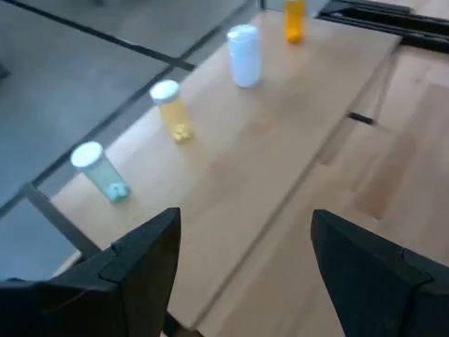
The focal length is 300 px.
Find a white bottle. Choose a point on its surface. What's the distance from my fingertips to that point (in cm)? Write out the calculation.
Where the fingertips would meet: pixel (252, 224), depth ≈ 11.0 cm
White bottle: pixel (242, 36), depth ≈ 31.3 cm
Ahead = object depth − fingertip depth = 31.3 − 11.0 = 20.3 cm
Right of the fingertips ≈ 0.9 cm
Down from the fingertips ≈ -15.9 cm
Straight-line distance = √(ahead² + right² + down²) = √(20.3² + 0.9² + (-15.9)²) = 25.8 cm
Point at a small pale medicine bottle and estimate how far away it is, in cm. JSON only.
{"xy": [90, 162], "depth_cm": 23.9}
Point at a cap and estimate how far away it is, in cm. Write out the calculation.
Position in the image: (165, 89)
Opposite edges: (152, 98), (178, 85)
Apparent size = √((178 − 152)² + (98 − 85)²) = 29 px
Actual size ≈ 2.7 cm
Depth = focal length × actual size ÷ apparent size = 300 × 2.7 ÷ 29 = 27.9 cm
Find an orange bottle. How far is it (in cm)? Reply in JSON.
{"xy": [294, 33], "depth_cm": 38.5}
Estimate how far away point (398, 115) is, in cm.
47.9
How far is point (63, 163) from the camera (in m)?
1.770
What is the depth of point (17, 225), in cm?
155.8
